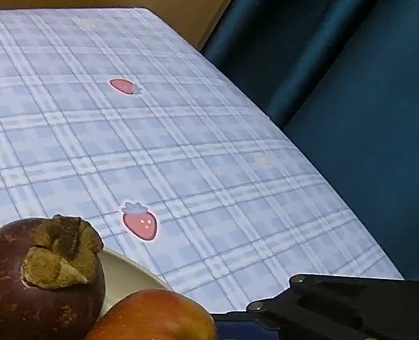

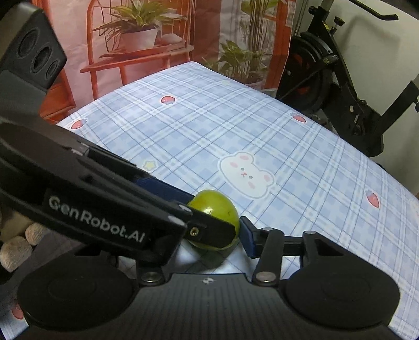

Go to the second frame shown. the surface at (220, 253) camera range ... 15.3 cm
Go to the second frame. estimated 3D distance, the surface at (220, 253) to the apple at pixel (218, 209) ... 5.1 cm
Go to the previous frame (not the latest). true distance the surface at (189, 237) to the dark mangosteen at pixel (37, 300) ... 13.7 cm
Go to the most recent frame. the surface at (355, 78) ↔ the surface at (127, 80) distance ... 118.5 cm
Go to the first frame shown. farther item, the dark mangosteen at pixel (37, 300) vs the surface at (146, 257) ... The surface at (146, 257)
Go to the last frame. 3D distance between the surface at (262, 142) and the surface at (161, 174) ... 13.0 cm
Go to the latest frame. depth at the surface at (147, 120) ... 26.1 cm
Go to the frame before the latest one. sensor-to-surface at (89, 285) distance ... 14.2 cm
